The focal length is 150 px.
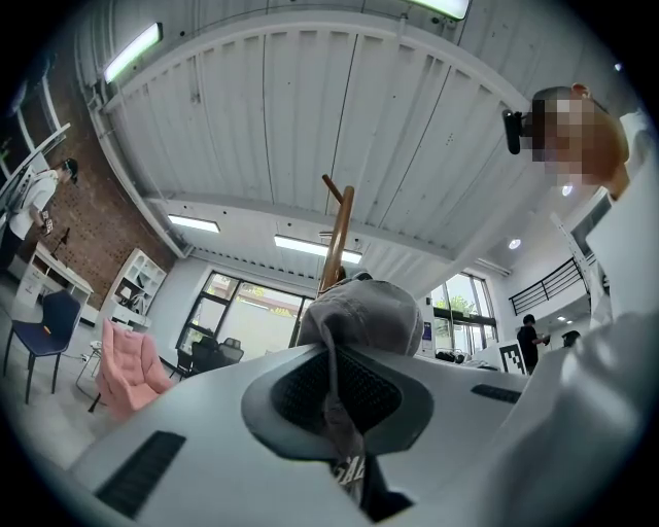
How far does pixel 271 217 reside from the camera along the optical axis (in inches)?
77.65

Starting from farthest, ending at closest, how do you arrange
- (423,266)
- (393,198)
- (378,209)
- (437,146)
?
(423,266) → (378,209) → (393,198) → (437,146)

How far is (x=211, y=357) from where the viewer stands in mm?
1877

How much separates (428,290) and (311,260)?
7.802ft

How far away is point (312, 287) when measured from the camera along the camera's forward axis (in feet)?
11.54

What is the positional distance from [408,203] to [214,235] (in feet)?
11.64

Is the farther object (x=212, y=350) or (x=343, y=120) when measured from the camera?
(x=212, y=350)

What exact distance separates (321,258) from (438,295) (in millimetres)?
3877

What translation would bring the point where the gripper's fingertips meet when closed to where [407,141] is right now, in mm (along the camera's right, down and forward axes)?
(677, -1160, 990)

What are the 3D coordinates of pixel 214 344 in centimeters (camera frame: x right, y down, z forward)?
(-194.5, 134.1, 209.1)

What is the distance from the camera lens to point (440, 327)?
382.4cm

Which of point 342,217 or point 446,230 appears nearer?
point 342,217

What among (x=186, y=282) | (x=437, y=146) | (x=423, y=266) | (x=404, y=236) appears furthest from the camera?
(x=186, y=282)

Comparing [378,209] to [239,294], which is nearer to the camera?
[378,209]

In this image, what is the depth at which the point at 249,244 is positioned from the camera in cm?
289.7

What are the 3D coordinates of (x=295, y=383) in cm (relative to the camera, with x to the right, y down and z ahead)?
(-1.9, 6.3, 7.0)

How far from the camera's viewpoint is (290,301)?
11.688 feet

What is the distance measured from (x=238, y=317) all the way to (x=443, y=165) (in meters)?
4.37

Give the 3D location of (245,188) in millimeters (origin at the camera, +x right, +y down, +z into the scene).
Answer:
(-1151, -1026, 1835)

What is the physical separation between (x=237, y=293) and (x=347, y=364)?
408.9cm

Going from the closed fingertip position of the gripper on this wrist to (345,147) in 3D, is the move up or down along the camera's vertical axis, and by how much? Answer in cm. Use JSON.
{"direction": "up", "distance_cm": 116.8}

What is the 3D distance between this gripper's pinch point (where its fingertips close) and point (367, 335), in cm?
1.9

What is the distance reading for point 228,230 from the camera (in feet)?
8.54

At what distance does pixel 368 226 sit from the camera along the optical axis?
2004 millimetres

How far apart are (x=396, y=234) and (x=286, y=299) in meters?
2.78

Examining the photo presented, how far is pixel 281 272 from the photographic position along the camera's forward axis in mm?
3554

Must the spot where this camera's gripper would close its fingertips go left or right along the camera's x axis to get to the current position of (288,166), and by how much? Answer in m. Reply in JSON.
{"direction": "left", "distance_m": 0.471}
